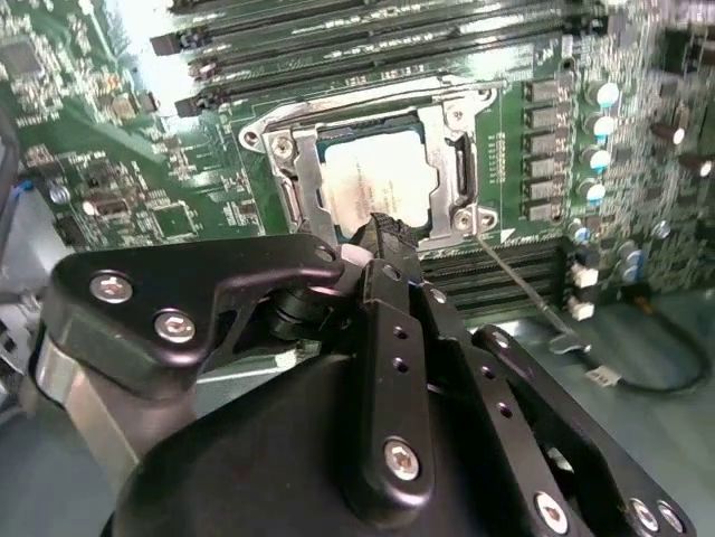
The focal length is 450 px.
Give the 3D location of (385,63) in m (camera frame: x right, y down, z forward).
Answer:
(0.011, -0.075, 0.163)

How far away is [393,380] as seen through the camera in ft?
0.25

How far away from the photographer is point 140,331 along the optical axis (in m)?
0.07

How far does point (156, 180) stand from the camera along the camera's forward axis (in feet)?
0.61

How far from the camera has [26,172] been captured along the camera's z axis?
18.1cm

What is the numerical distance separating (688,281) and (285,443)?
0.24m

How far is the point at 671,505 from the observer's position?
84 millimetres

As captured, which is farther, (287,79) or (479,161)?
(479,161)

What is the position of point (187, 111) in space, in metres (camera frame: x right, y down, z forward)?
(-0.059, -0.054, 0.154)

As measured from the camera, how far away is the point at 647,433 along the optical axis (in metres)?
0.17

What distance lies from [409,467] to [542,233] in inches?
6.70

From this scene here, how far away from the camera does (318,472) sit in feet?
0.20

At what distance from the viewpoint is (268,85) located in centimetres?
16.6

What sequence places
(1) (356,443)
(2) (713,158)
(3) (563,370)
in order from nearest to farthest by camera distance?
(1) (356,443) → (2) (713,158) → (3) (563,370)

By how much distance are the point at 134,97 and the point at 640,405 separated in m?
0.24

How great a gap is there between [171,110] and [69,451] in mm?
172

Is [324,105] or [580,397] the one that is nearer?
[324,105]

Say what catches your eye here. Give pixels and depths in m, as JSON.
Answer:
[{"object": "green circuit board", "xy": [112, 134], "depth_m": 0.175}]
